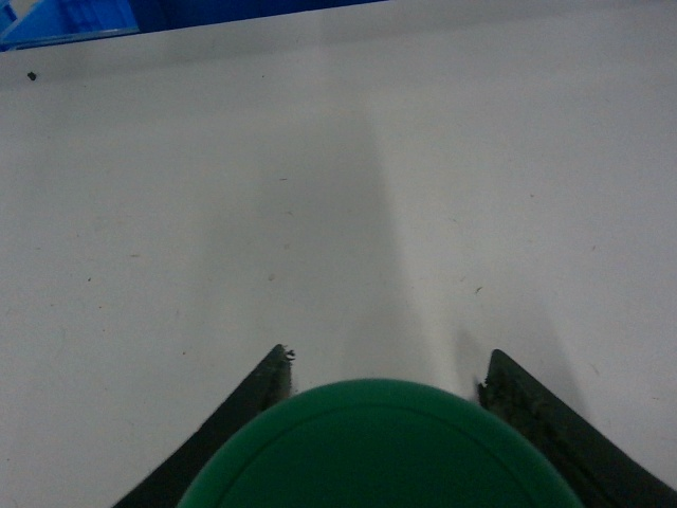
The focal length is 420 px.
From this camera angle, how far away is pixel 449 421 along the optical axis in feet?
0.218

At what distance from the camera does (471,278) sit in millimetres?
128

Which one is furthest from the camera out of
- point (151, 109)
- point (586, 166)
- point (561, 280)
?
point (151, 109)

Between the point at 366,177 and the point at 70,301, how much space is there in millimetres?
106

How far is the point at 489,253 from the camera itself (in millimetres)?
133

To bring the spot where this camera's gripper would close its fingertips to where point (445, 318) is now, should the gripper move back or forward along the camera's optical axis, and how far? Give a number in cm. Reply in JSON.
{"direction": "forward", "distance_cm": 2.1}

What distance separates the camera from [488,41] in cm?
19.1

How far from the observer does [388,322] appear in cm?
12.3

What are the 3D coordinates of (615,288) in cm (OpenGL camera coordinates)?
(7.9, -0.8, -12.4)

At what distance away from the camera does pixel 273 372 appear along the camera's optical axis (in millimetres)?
86

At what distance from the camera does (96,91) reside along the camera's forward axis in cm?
19.4

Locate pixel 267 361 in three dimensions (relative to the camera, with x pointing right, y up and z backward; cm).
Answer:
(-1.7, -2.1, -9.0)

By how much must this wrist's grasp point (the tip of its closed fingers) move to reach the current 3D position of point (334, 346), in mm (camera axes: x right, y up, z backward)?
(-12, -1, -19)

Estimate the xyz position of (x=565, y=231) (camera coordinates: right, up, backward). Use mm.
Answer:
(70, 10, -135)

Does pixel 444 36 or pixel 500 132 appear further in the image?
pixel 444 36

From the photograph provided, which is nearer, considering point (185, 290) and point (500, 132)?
point (185, 290)

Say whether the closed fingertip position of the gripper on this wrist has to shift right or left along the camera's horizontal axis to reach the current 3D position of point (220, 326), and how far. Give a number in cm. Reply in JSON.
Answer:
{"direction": "left", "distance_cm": 4.6}

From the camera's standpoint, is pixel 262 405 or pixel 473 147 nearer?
pixel 262 405

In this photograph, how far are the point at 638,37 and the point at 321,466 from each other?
0.221m

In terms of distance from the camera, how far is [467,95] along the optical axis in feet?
0.569

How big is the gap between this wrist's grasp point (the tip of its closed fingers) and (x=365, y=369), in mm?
16

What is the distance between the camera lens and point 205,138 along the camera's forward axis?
172 millimetres

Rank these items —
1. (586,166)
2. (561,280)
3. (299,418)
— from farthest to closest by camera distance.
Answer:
(586,166)
(561,280)
(299,418)

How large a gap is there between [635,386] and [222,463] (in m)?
0.104

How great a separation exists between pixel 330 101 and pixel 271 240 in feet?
0.238

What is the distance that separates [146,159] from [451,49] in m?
0.139

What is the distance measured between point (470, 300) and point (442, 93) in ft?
0.312
